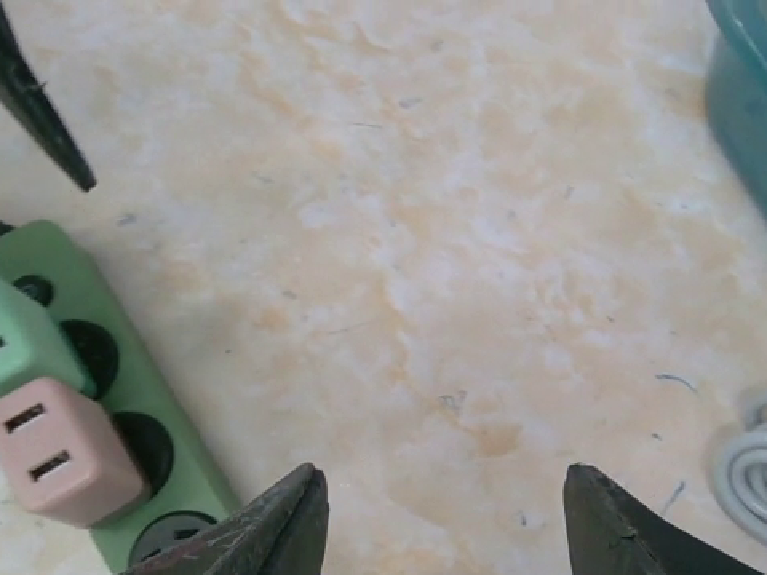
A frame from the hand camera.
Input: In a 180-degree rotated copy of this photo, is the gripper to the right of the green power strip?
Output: no
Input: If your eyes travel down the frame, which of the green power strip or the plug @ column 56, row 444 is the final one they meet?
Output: the plug
